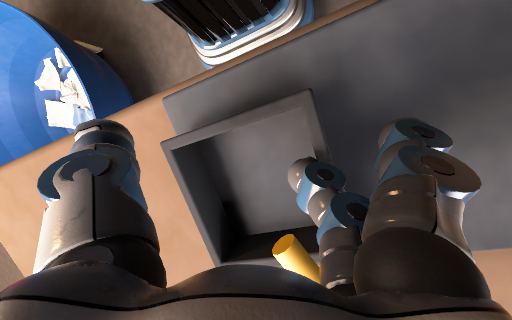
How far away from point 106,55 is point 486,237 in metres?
1.473

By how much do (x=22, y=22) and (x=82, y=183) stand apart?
4.466ft

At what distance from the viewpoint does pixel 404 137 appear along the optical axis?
0.279 feet

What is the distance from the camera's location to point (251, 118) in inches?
5.10

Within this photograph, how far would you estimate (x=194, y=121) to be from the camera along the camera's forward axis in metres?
0.178

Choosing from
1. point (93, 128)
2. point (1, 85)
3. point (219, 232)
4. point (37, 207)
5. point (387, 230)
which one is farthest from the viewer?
point (1, 85)

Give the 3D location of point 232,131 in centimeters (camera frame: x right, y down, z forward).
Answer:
(-1.9, -2.3, 17.2)

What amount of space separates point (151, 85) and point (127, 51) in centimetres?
19.7

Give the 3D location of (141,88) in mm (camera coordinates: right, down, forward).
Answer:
(-595, -372, 1130)

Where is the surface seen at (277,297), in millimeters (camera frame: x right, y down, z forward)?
(3, 21, 32)

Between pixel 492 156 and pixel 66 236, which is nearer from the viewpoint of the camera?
pixel 66 236

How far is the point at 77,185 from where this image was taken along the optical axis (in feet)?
0.215

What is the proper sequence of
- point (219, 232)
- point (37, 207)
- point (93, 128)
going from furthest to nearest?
point (37, 207) > point (219, 232) > point (93, 128)

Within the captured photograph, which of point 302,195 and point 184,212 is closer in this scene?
point 302,195

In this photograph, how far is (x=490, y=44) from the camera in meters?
0.118

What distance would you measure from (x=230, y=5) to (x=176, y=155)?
0.611 m

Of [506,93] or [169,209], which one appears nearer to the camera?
[506,93]

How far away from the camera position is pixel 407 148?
7.6 centimetres

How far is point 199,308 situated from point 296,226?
0.162m

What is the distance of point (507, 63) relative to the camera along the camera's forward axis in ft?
0.391

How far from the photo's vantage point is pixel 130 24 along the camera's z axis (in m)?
1.041

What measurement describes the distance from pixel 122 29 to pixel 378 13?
4.269 ft

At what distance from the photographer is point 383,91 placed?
13.8 cm
